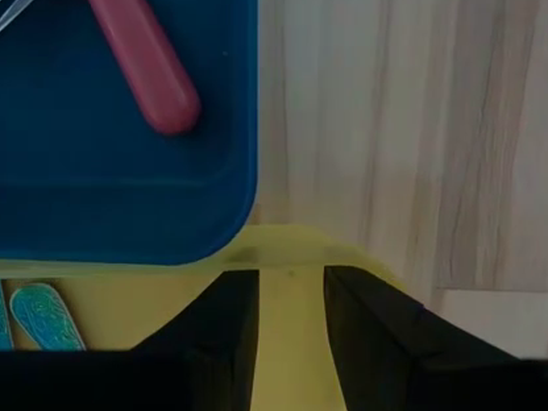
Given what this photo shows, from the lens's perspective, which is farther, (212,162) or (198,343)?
(212,162)

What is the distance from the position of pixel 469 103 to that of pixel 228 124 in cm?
8.4

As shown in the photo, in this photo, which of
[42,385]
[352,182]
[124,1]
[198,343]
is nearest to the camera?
[42,385]

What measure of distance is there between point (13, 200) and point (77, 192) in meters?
0.02

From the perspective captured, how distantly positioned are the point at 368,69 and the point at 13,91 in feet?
0.40

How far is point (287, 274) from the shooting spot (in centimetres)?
15.8

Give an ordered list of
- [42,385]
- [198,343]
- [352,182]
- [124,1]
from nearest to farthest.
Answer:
1. [42,385]
2. [198,343]
3. [124,1]
4. [352,182]

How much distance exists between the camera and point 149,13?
130 mm

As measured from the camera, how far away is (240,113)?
0.14m

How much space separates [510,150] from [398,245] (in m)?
0.05

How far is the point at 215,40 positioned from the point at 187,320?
103 millimetres

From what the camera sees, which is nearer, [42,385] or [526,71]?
[42,385]

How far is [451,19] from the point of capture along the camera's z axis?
145mm

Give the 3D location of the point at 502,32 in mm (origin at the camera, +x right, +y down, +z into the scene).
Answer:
(77, -59, 145)

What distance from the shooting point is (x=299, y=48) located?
0.479 feet

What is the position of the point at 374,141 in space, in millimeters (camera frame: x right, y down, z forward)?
(35, -23, 151)

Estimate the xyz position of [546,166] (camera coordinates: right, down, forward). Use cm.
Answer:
(9.6, -1.4, 15.2)

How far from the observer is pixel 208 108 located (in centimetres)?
14.4

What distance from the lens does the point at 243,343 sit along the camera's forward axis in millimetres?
68

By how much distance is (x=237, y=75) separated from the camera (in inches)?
5.52

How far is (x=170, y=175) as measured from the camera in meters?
0.15

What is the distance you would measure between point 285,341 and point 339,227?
1.92 inches
